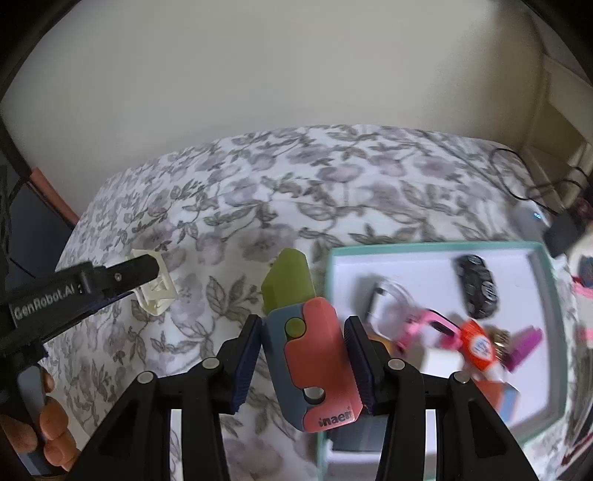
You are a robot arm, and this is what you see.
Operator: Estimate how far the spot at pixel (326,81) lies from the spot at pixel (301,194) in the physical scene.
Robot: They're about 26.2 centimeters apart.
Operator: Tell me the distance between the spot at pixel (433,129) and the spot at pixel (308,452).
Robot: ~58.4 centimeters
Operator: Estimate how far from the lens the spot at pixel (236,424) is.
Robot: Roughly 18.4 centimeters.
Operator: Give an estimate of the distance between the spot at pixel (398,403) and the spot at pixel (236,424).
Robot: 20.2 centimeters
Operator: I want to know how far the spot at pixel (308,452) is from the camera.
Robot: Close to 16.0 centimeters.
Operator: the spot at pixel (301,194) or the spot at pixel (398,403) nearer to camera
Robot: It looks like the spot at pixel (398,403) is nearer.
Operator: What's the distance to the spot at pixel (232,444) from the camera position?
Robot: About 17.2 centimeters from the camera.
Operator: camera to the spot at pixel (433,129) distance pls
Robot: About 37.2 centimeters.
